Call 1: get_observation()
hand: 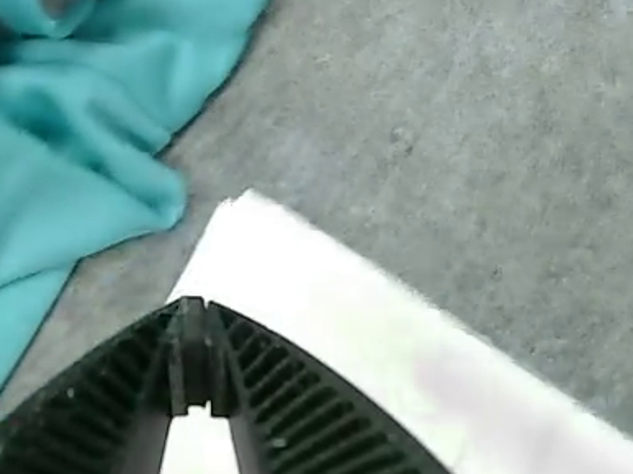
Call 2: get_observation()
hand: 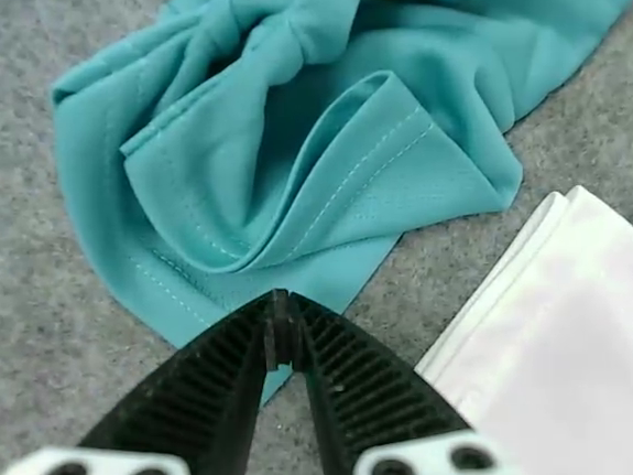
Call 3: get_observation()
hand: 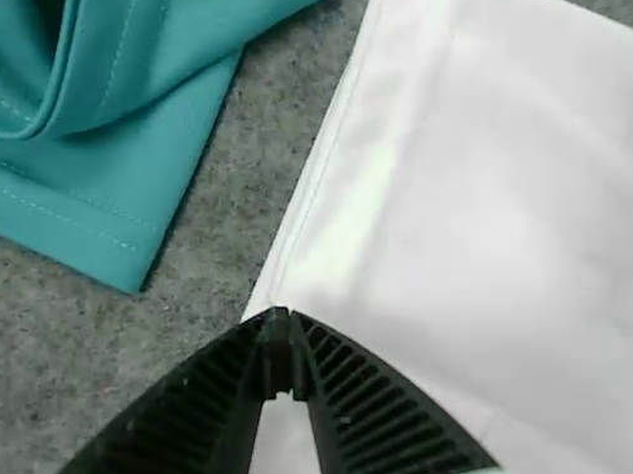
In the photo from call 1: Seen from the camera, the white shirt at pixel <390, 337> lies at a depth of 0.212 m.
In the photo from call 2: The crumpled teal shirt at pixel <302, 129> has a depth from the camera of 0.133 m.
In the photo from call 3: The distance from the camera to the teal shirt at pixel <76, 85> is 0.129 m.
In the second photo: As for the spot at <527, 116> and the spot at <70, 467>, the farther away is the spot at <527, 116>.
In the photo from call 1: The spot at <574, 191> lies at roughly 0.221 m from the camera.
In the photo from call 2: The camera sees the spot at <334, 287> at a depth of 0.143 m.
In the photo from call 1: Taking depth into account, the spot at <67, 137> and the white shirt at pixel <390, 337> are 0.102 m apart.
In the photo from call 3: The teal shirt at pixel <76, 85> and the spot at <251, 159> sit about 0.044 m from each other.
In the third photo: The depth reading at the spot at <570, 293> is 0.140 m.
